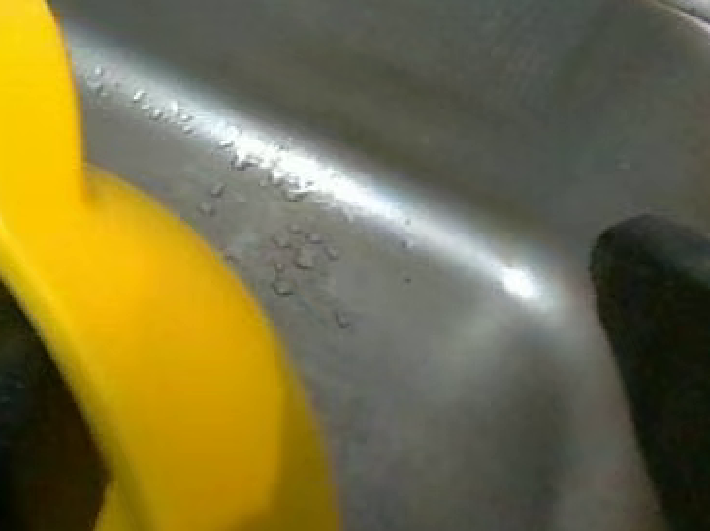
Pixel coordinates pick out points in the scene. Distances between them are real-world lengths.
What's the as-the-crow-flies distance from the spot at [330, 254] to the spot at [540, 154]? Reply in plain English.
Just about 95 mm.
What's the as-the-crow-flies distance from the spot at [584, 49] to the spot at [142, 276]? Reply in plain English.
Just about 240 mm.
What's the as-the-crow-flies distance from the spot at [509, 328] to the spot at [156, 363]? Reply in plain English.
Just about 282 mm.
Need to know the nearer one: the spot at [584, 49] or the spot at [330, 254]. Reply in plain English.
The closer one is the spot at [584, 49].
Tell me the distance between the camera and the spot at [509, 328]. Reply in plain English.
Looks like 334 mm.
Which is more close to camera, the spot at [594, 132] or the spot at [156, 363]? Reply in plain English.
Pretty sure it's the spot at [156, 363].
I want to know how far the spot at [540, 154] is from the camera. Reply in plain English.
Approximately 306 mm.
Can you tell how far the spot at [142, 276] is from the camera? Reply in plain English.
70 mm from the camera.
